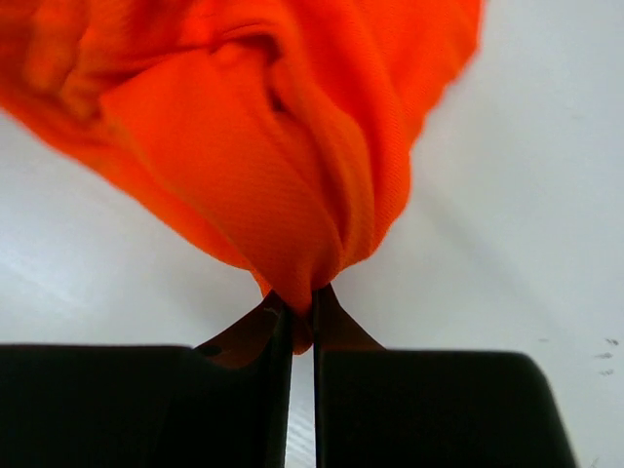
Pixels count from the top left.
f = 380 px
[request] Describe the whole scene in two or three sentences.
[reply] A bright orange cloth is bunched up, with its lower end pinched between two dark gripper fingers. Behind it is a plain whitish surface with a few small dark marks towards the right.
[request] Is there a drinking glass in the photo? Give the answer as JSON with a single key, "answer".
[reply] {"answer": "no"}
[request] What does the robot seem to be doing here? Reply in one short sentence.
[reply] It seems to be picking up or holding a piece of fabric with its gripper.
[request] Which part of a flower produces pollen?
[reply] The anther
[request] How far from the cloth seen at (293,175) is pixel (602,333) in inches? Format: JSON
[reply] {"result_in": 10.0}
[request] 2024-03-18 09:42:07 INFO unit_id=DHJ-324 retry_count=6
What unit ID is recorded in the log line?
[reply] DHJ-324
